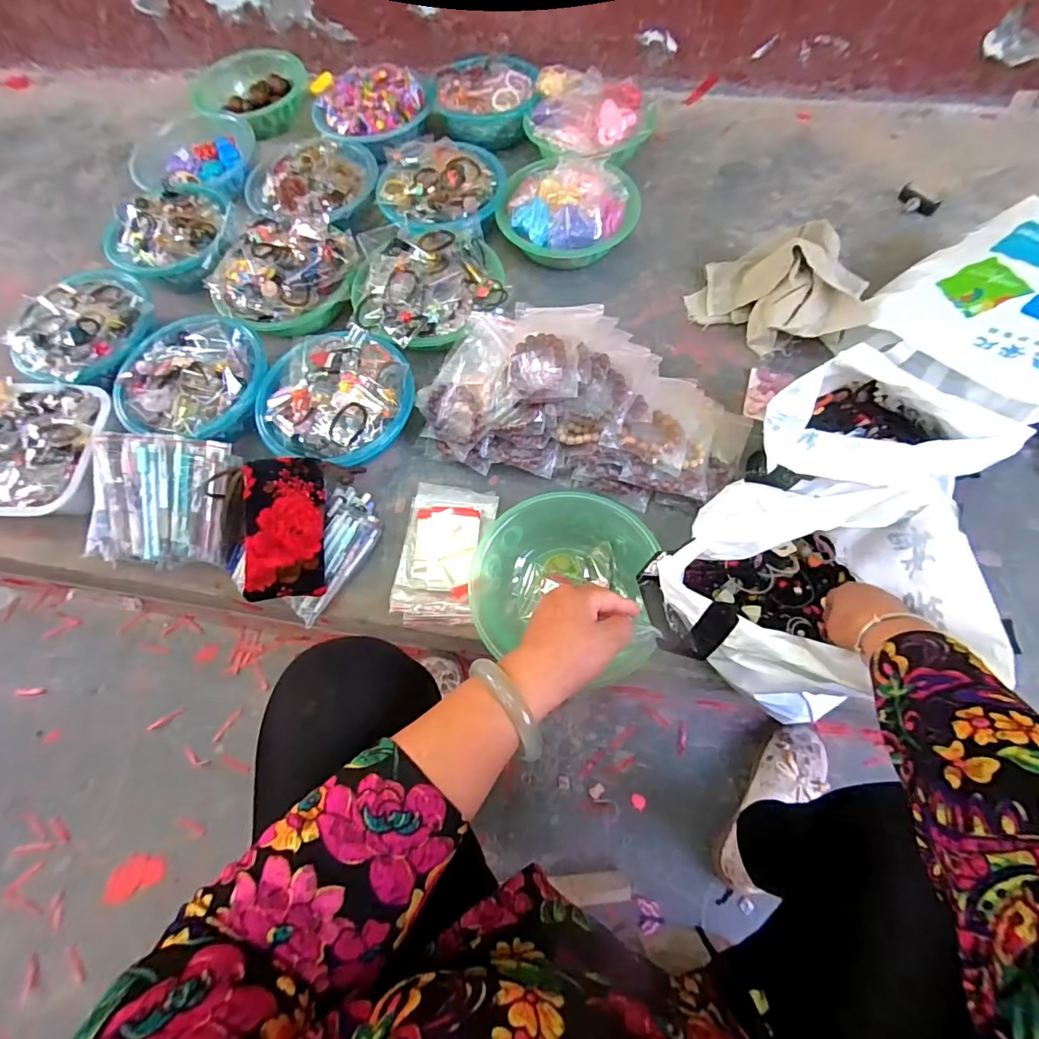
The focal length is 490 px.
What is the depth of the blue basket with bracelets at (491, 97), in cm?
97.1
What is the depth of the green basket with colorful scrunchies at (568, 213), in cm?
84.8
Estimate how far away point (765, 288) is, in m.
0.71
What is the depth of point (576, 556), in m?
0.59
